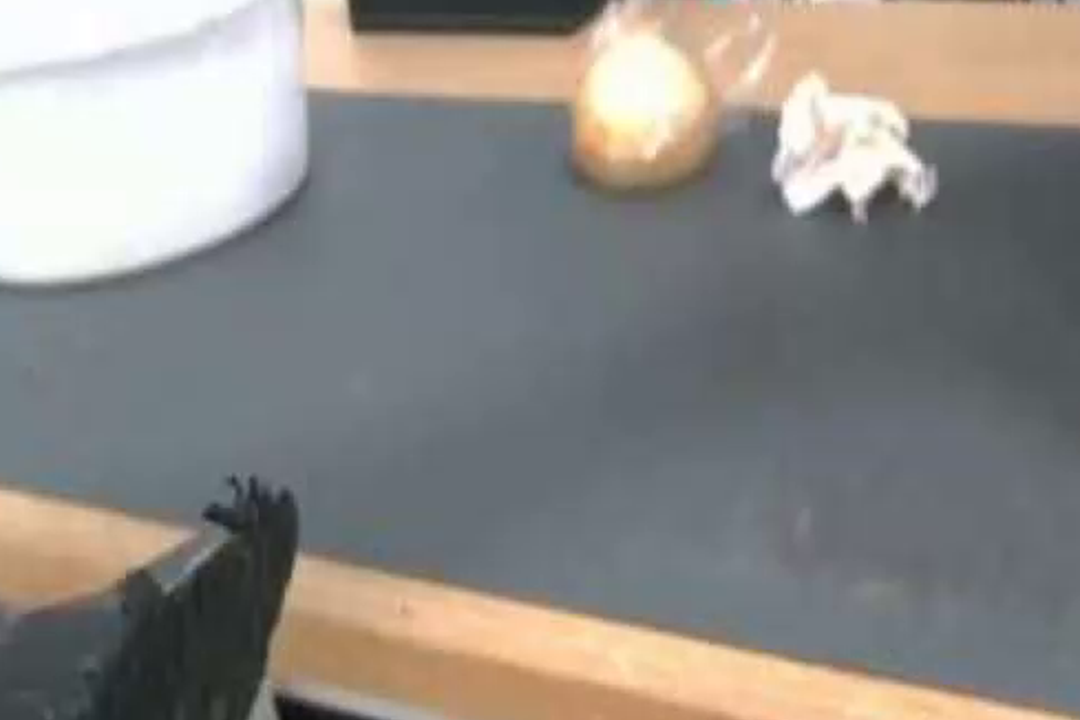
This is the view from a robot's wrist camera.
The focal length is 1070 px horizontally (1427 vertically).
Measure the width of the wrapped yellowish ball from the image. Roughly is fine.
roughly 8cm
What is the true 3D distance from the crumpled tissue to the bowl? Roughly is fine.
roughly 35cm
